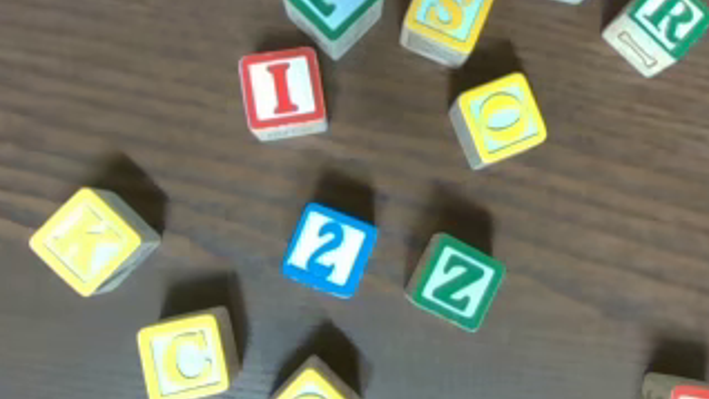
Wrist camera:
Input: What's the depth to the surface at [219, 380]?
Output: About 11.1 inches
Input: Compute the norm of the vector from the surface at [308, 114] to the surface at [692, 143].
Output: About 6.9 inches
Input: Camera distance of the surface at [692, 143]?
Output: About 12.4 inches
Input: How far would I have to move to get from the surface at [551, 210] to the surface at [277, 192] in a straight line?
Output: About 4.7 inches
